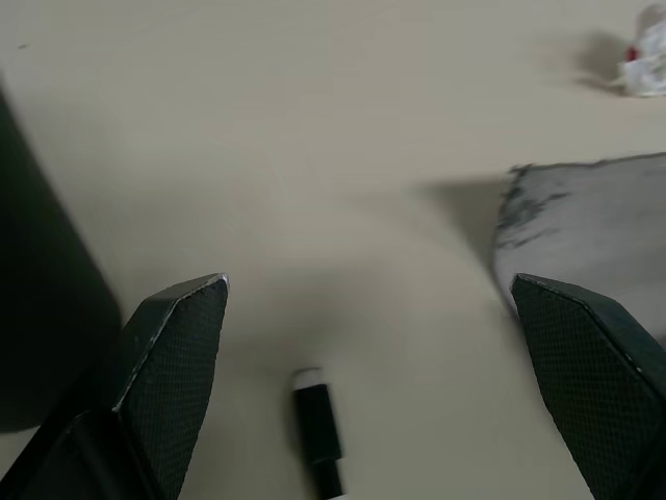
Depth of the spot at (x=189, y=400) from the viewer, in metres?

Estimated at 0.076 m.

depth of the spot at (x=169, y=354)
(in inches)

The depth is 2.7 in.

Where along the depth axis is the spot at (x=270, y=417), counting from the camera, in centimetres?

About 13.6 cm.

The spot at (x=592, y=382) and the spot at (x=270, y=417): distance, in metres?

It comes to 0.098 m.

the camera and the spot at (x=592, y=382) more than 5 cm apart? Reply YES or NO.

YES

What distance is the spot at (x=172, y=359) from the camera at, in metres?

Somewhere near 0.069 m.

